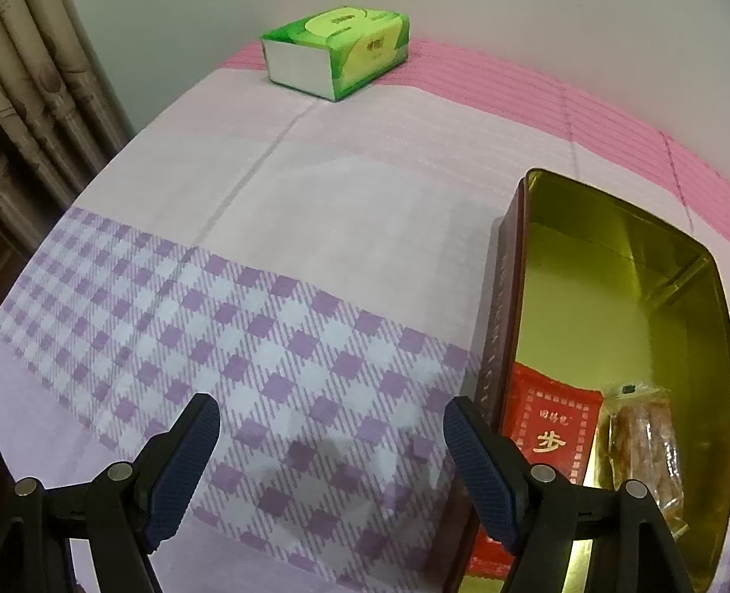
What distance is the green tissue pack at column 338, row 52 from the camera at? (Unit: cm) 26.1 centimetres from the camera.
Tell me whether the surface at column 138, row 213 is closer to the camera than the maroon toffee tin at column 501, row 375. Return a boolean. False
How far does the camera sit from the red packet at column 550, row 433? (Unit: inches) Looks like 6.0 inches.
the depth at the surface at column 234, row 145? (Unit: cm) The camera is 27.1 centimetres from the surface at column 234, row 145.
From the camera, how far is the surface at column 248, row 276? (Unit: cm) I'd estimate 20.7 centimetres.
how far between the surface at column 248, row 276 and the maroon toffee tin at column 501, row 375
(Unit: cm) roughly 15.0 centimetres
